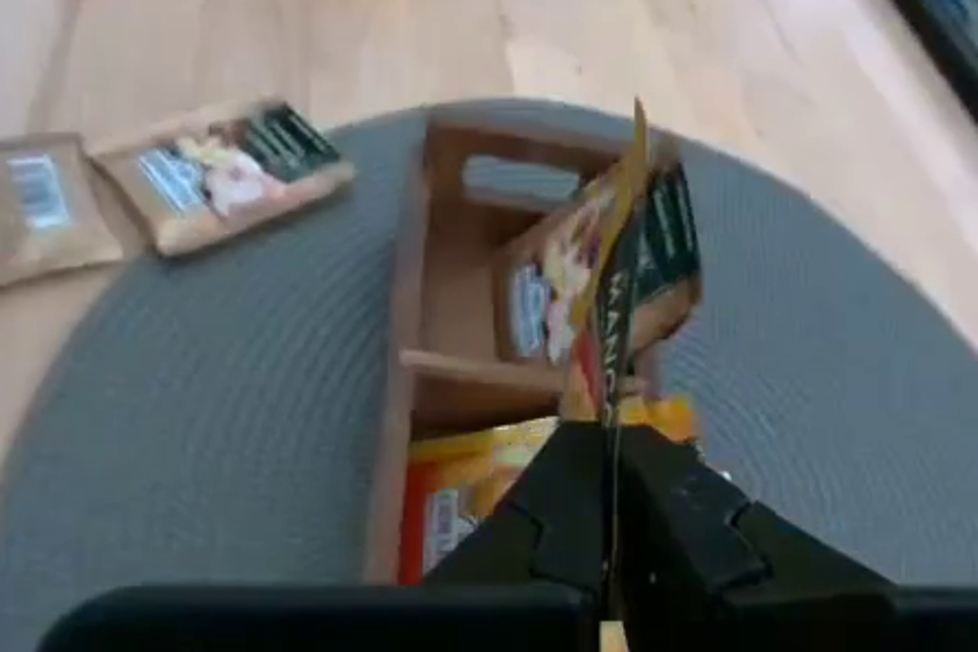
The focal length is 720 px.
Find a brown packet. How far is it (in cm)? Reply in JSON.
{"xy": [223, 168], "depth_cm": 26.6}
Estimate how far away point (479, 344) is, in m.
0.24
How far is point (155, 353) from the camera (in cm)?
22.4
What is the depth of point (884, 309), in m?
0.32
